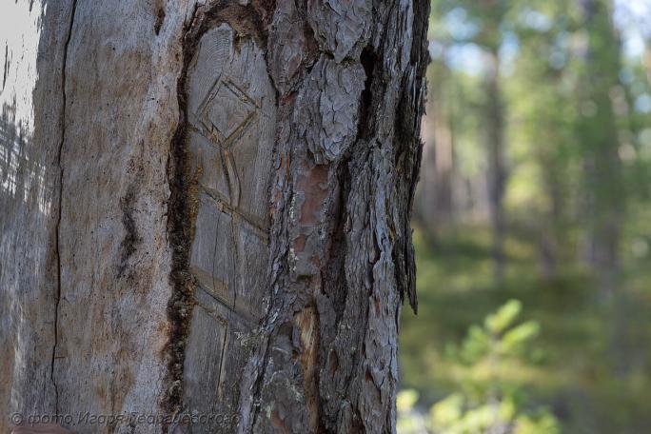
From where the picture was taken, the point at <88, 241> is about 0.933 m away.
The carved diamond shape lies at roughly 0.936 m from the camera.
The point at <98, 323> has a depth from the camera of 0.929 m.
The point at <41, 48> is at a depth of 0.950 m.
Seen from the camera, the point at <34, 280> lies at a depth of 0.948 m.
The vector from the carved diamond shape at <225, 112> to the point at <88, 241> has a length of 0.181 m.
